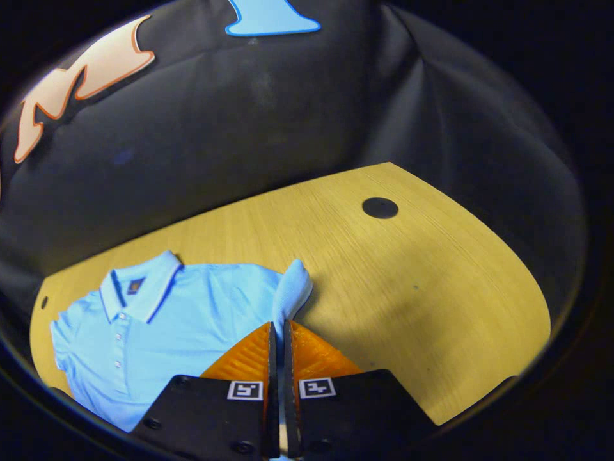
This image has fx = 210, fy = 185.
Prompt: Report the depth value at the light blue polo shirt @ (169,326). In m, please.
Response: ~0.156 m.

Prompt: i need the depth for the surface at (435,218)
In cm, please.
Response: ~26.5 cm.

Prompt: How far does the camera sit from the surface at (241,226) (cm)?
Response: ~29.2 cm.

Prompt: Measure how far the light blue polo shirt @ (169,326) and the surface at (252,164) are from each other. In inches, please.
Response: ~11.9 in.

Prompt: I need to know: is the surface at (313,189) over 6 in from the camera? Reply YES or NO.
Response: YES.

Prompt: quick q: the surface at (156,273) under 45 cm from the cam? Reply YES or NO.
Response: YES.

